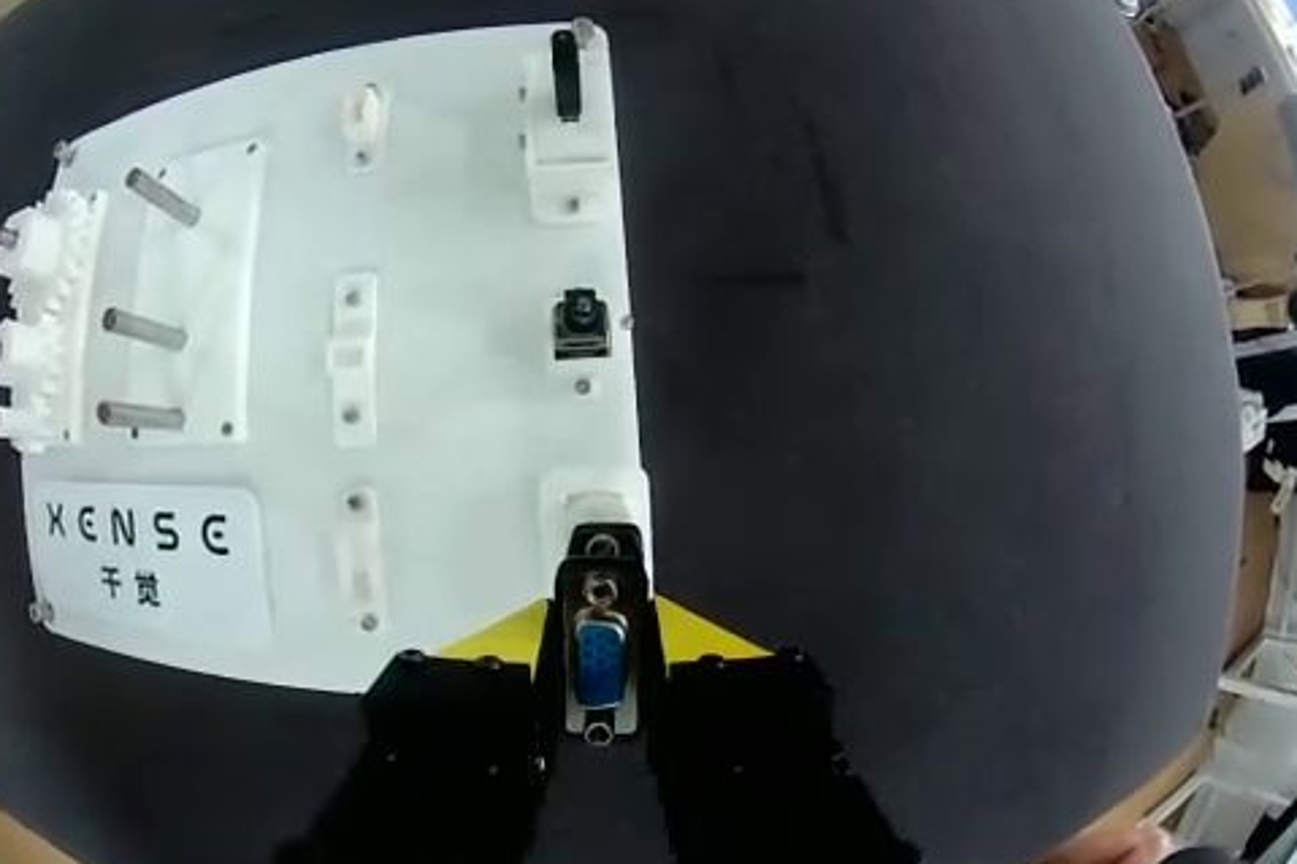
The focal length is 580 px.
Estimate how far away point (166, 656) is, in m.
0.158
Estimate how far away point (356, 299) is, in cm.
17.9
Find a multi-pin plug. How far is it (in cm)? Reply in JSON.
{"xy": [599, 670], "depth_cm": 9.6}
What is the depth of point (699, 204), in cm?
20.3
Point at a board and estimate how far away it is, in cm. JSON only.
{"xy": [472, 448], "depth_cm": 18.0}
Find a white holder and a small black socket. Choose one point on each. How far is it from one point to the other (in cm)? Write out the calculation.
White holder: pixel (569, 163), depth ≈ 17.1 cm
Small black socket: pixel (580, 323), depth ≈ 16.2 cm
Offset across the image ≈ 5.3 cm
Depth offset = 17.1 − 16.2 = 0.9 cm
Total distance = √(offset across the image² + depth offset²) = √(5.3² + 0.9²) = 5.4 cm
